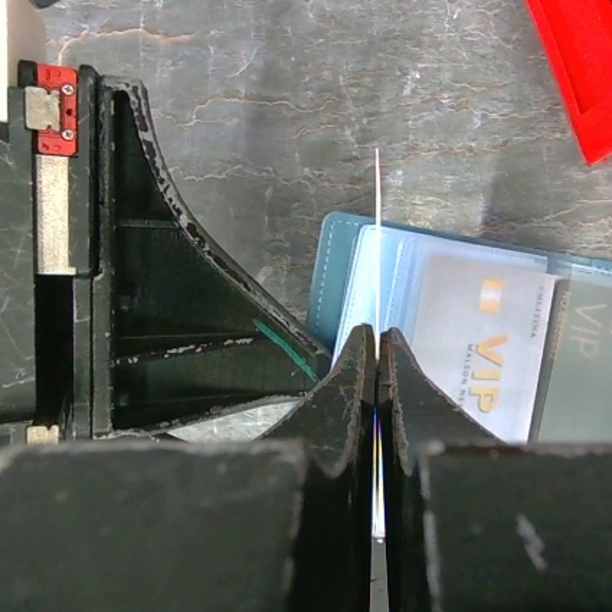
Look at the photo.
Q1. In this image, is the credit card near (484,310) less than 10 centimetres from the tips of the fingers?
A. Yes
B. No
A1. A

